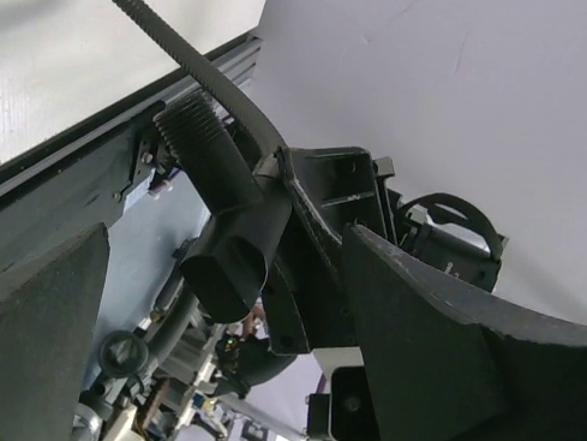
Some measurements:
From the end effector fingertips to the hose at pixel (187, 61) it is 11.7 centimetres.
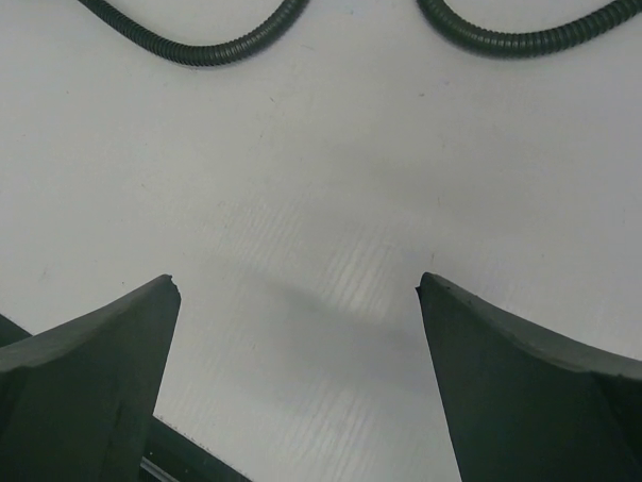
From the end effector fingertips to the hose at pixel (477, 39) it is 19.2 centimetres.
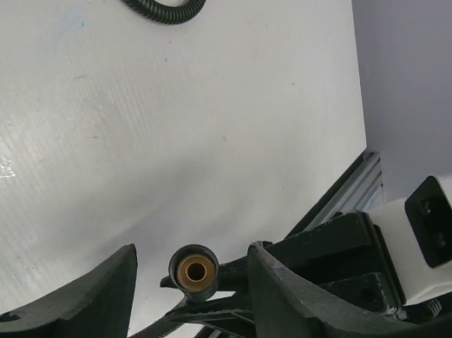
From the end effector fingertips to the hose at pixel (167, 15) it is 22.3 centimetres.
